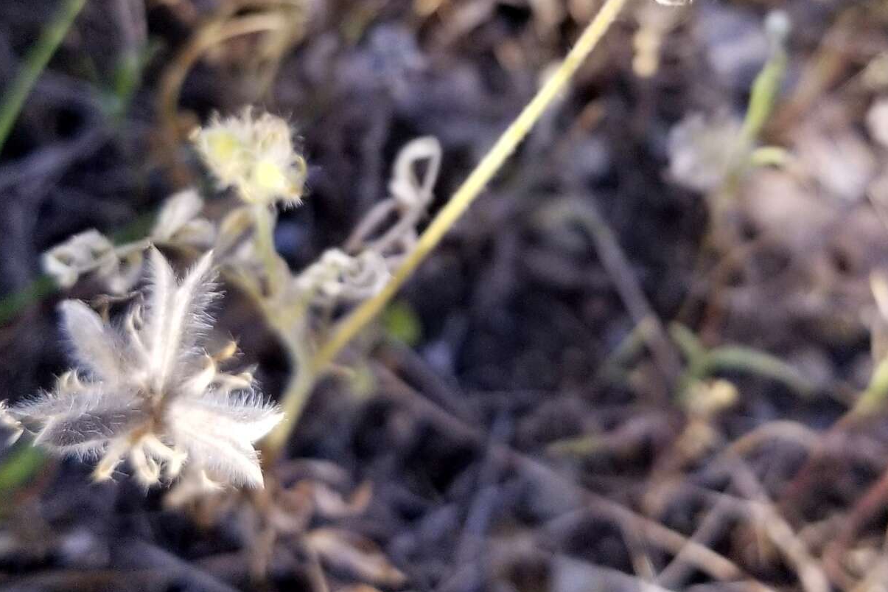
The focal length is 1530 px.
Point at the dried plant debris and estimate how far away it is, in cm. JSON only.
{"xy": [151, 390], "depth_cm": 10.8}
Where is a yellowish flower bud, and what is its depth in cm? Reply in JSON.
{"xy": [253, 158], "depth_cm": 11.3}
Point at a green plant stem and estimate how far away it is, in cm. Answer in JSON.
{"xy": [455, 204], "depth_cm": 11.8}
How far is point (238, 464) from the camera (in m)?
0.10
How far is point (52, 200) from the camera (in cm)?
16.4
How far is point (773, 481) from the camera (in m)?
0.16
